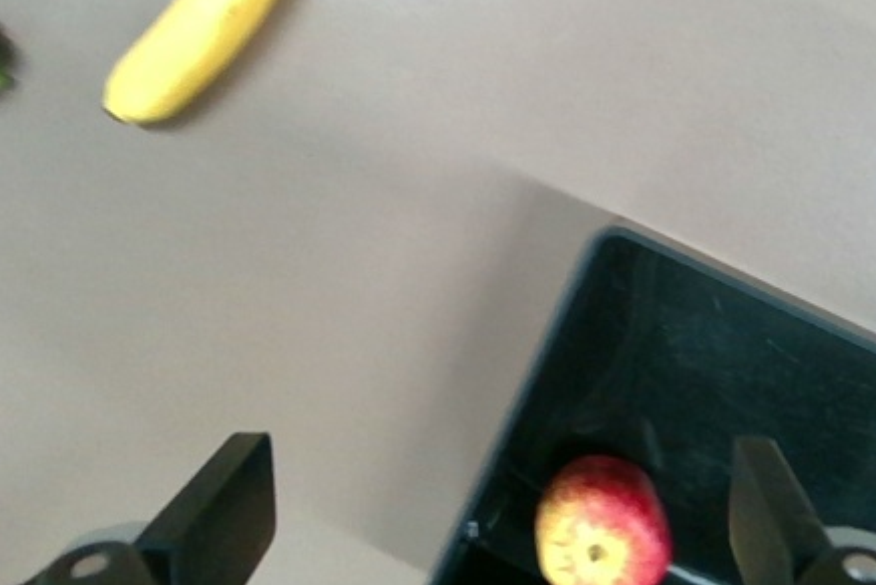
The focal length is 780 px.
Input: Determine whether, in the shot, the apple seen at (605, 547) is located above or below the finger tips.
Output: below
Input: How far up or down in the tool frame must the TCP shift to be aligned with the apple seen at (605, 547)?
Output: 14.4 centimeters down
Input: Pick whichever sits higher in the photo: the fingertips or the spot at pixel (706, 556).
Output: the fingertips
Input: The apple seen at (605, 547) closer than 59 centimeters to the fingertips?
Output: yes
